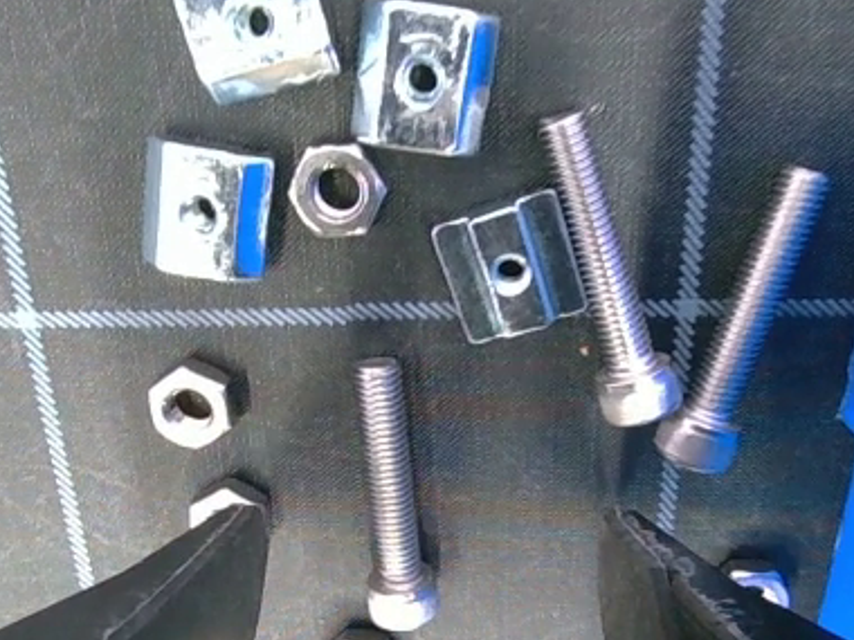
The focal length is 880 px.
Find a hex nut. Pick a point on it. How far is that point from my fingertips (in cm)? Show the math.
Where the fingertips would meet: pixel (427, 534), depth: about 14.9 cm
Hex nut: pixel (338, 187), depth: about 13.5 cm
Forward = object depth - fingertip depth = 13.5 - 14.9 = -1.4 cm
Right of the fingertips: about -1.3 cm
Down from the fingertips: about -5.5 cm
Total distance = sqrt(forward^2 + right^2 + down^2) = sqrt((-1.4)^2 + (-1.3)^2 + (-5.5)^2) = 5.8 cm
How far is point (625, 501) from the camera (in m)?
0.156
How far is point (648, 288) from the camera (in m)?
0.140
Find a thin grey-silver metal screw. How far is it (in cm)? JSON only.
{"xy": [403, 584], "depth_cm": 16.0}
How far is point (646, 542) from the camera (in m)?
0.125
